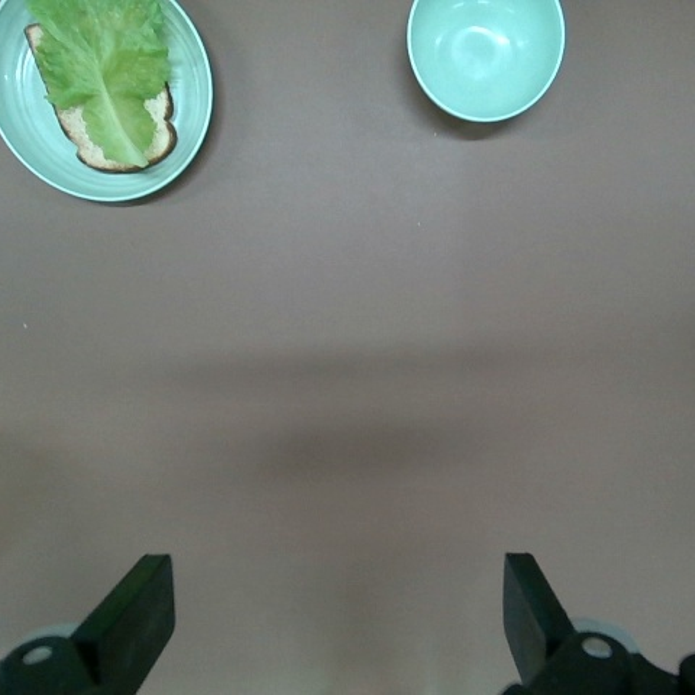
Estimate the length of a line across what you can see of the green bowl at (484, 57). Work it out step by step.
Physical size ≈ 12.9 cm
Edges: (410, 60), (561, 60)
Size in the image = 561 - 410 = 151 px
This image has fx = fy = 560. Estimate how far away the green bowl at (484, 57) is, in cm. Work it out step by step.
Depth = focal length · physical size / size in the image = 560 · 12.9 / 151 = 47.8 cm
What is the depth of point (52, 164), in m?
0.518
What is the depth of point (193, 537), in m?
0.611
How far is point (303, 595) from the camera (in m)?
0.630
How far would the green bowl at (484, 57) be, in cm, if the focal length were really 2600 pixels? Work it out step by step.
Depth = focal length · physical size / size in the image = 2600 · 12.9 / 151 = 222.1 cm
